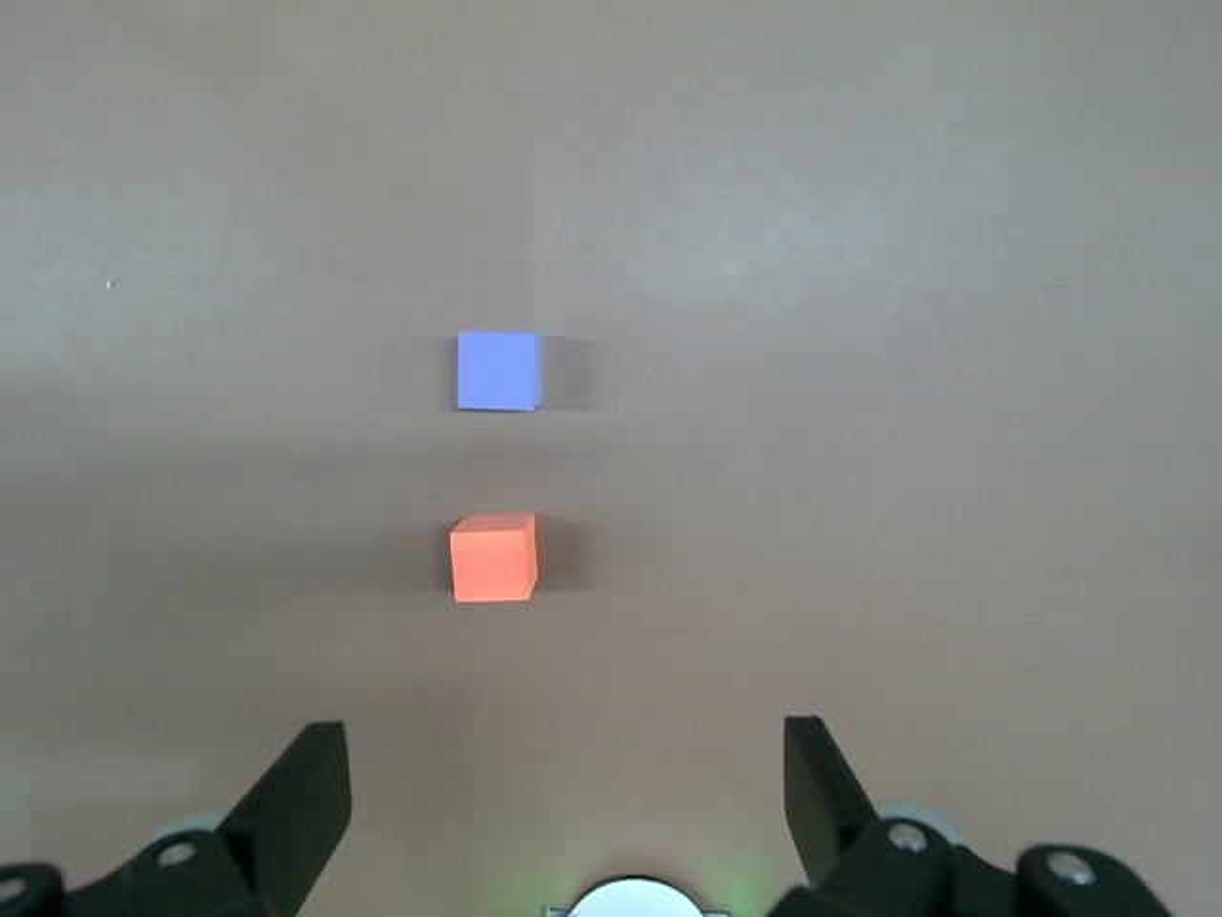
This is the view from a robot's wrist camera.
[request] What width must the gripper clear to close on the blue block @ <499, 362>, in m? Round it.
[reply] 0.07 meters
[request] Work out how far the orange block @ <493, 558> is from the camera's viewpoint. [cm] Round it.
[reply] 61 centimeters
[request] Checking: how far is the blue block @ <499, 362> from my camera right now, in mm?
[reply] 584 millimeters
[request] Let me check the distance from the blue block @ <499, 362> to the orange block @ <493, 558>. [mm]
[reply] 162 millimeters
